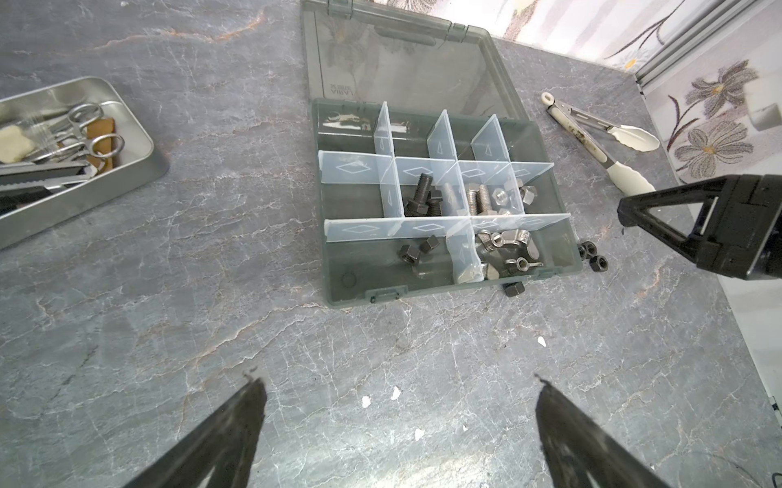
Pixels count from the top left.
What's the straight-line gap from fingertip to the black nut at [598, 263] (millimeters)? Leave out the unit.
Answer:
403
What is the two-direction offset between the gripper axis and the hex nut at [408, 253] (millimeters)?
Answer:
right by 13 and down by 52
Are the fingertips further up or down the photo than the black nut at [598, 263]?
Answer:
down
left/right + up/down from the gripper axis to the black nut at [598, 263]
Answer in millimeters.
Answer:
right by 284 and down by 110
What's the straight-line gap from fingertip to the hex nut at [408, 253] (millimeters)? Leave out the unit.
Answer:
199
